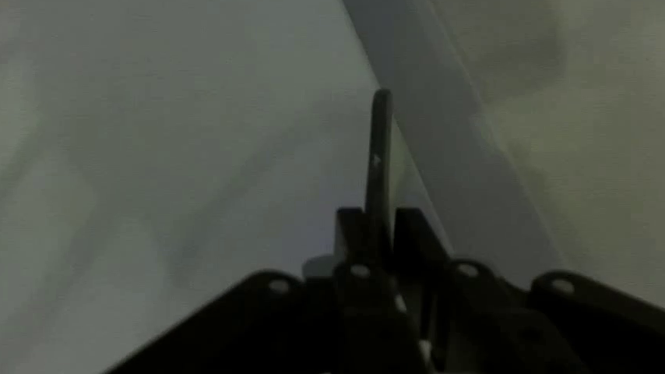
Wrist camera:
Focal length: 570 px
| camera depth of the surface at (479, 50) | 13.3 inches |
| lens-to-surface at (644, 116) distance | 12.3 inches |
| range the surface at (639, 324) to the surface at (479, 50) | 9.8 inches |
